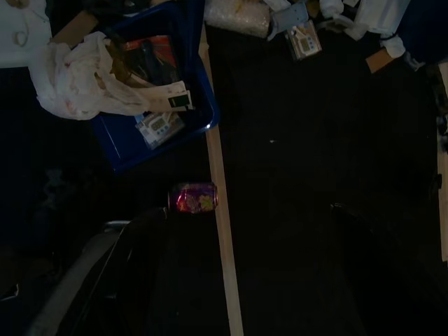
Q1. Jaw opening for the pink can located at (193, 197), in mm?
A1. about 57 millimeters

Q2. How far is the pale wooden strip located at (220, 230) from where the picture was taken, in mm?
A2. about 578 millimeters

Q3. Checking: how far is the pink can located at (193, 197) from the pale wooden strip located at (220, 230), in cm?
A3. about 10.5 centimeters

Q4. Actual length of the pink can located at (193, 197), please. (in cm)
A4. about 9.3 centimeters

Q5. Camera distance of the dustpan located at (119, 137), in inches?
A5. about 20.9 inches

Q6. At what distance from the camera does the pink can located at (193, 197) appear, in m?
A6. about 0.523 meters

